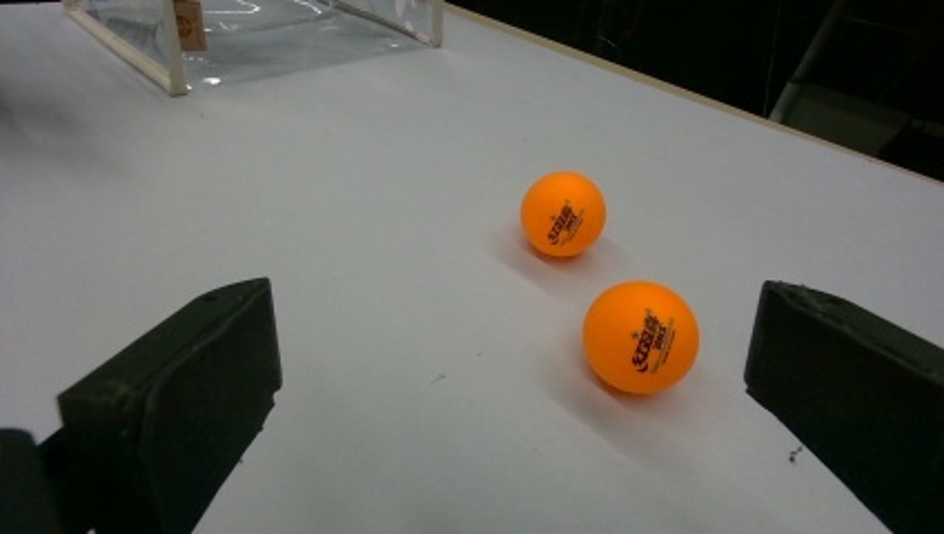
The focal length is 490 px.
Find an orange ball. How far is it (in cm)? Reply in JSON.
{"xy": [640, 328], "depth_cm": 15.7}
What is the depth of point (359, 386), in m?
0.172
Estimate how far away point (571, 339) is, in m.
0.199
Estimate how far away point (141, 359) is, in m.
0.061
